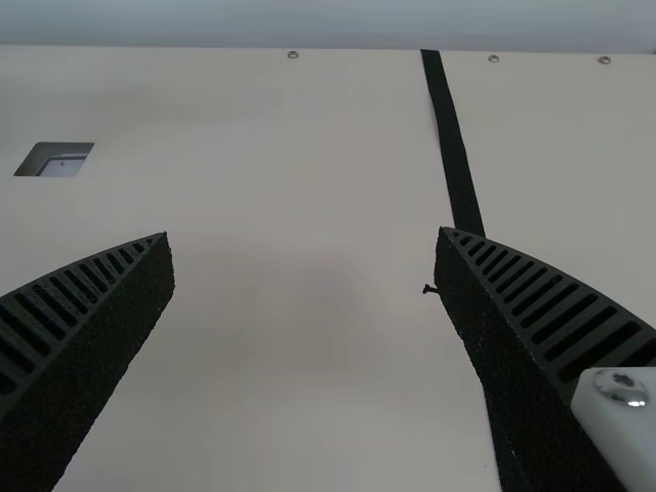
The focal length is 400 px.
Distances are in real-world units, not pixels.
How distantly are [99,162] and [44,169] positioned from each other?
0.053m

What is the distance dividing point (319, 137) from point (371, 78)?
0.128 m

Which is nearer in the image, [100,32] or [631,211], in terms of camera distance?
[631,211]

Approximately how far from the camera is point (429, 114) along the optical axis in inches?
17.41

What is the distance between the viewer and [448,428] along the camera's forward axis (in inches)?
9.84

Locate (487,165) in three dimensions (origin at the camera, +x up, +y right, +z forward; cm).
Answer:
(7.8, 15.5, 39.2)

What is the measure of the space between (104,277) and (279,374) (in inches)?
7.62

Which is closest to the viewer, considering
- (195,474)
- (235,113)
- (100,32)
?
(195,474)

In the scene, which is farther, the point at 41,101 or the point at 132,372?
the point at 41,101

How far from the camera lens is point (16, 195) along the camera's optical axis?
14.58 inches

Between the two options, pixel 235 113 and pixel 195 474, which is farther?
pixel 235 113

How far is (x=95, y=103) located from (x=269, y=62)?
0.210m

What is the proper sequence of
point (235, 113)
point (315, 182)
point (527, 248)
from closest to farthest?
point (527, 248)
point (315, 182)
point (235, 113)

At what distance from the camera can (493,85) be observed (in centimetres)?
47.5

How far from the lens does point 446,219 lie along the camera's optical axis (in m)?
0.351

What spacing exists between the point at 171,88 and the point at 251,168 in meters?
0.178

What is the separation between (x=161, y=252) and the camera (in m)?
0.114

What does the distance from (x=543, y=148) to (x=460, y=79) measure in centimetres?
14.0

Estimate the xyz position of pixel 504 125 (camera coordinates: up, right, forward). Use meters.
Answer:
(0.129, 0.189, 0.430)

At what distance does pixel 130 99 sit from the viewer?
46.0 centimetres

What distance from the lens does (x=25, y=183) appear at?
37.8 cm

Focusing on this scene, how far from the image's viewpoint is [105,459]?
23.9 cm

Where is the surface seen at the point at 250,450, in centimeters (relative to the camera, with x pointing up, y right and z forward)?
(-12.4, -4.7, 24.2)
